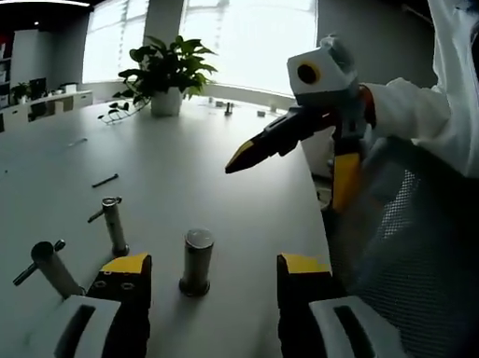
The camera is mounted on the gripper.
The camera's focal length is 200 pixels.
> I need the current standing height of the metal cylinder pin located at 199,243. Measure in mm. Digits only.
64
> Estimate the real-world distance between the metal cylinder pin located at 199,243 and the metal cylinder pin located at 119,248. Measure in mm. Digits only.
97
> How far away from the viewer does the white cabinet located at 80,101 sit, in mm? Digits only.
2495
